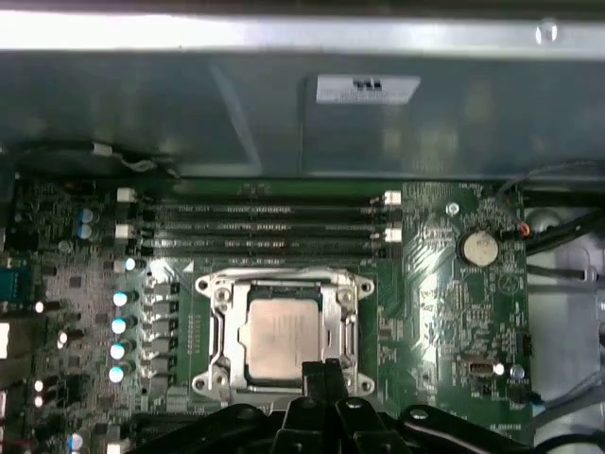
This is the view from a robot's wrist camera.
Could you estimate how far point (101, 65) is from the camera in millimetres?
103

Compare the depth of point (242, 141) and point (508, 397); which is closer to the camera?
point (242, 141)

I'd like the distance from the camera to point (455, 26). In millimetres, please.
75

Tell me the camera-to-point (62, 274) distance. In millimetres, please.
216

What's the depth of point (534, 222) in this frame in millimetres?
238

